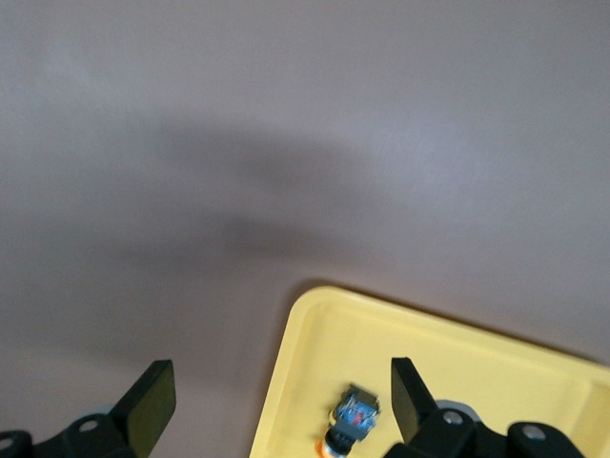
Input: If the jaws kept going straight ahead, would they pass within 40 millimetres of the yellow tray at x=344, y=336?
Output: Nope.
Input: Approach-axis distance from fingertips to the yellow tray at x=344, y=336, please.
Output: 0.206 metres forward.
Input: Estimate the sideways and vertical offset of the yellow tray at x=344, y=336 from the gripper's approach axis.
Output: 0.051 metres right and 0.073 metres down.
